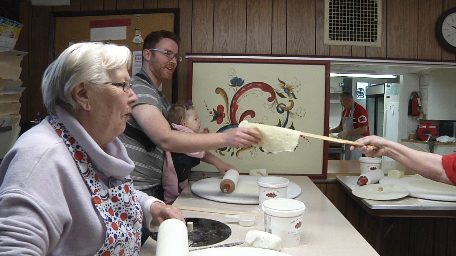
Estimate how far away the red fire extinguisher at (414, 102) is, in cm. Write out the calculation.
Edge pixels: (415, 91), (414, 116)
Physical size ≈ 26.4 cm
Size in pixels = √((415 − 414)² + (116 − 91)²) = 25 px
Focal length ≈ 350 px
Depth = focal length × physical size ÷ size in pixels = 350 × 26.4 ÷ 25 = 369.6 cm
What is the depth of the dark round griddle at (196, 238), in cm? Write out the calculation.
Edge pixels: (149, 233), (231, 233)
Physical size ≈ 33.0 cm
Size in pixels = 231 − 149 = 82 px
Depth = focal length × physical size ÷ size in pixels = 350 × 33.0 ÷ 82 = 140.9 cm
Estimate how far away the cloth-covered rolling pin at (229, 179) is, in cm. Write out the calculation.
Edge pixels: (234, 169), (225, 193)
Physical size ≈ 14.5 cm
Size in pixels = √((234 − 225)² + (193 − 169)²) = 26 px
Depth = focal length × physical size ÷ size in pixels = 350 × 14.5 ÷ 26 = 195.2 cm
